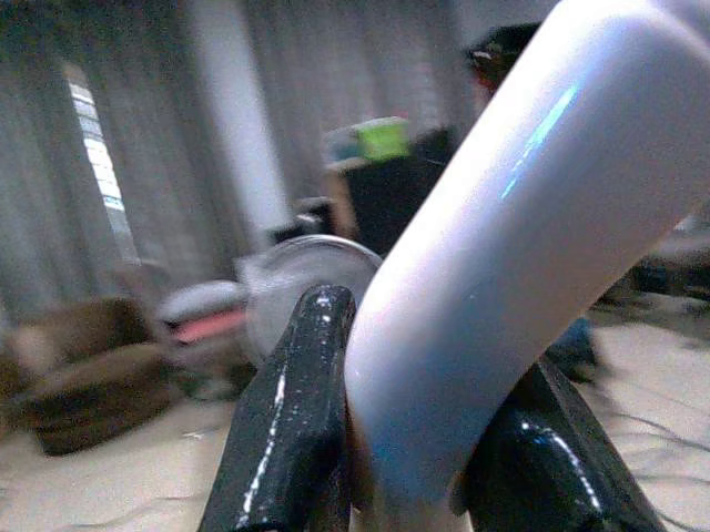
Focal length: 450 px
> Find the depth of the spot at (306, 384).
2.3 in
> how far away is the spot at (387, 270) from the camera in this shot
2.5 in
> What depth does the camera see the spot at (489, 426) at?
2.4 in
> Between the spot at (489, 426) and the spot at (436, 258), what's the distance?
1.0 in
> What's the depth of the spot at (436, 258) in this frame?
2.3 in
